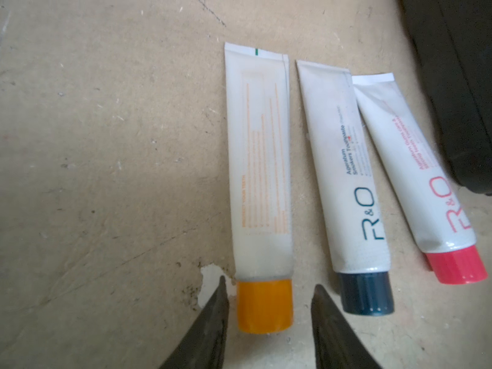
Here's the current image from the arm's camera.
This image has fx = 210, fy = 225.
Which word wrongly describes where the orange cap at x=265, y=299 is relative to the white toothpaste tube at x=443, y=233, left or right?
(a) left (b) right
b
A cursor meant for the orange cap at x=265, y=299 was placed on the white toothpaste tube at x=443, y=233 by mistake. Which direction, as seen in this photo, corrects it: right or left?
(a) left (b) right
a
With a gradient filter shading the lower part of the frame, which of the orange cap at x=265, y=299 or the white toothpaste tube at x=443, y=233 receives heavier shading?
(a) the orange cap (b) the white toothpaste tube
a
